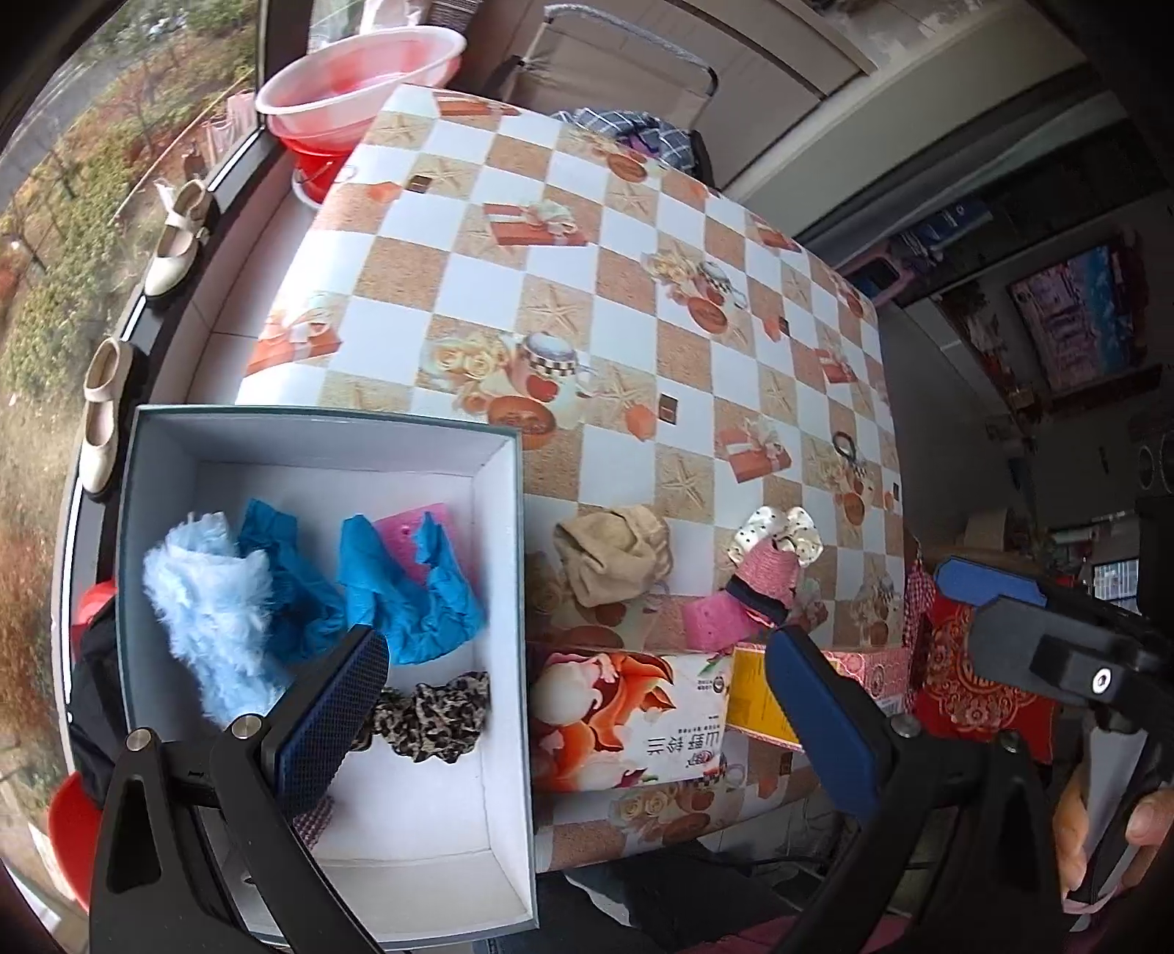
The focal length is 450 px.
**Question:** If a person looks straight into the lens, is the dotted white scrunchie at (801, 537) on their right side relative to the leopard scrunchie at (434, 712)? Answer in JSON.
**Answer:** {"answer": "no"}

**Question:** If the dotted white scrunchie at (801, 537) drifted to the right in the image and the leopard scrunchie at (434, 712) didn't move, would the two get closer horizontally? Answer in JSON.
**Answer:** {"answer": "no"}

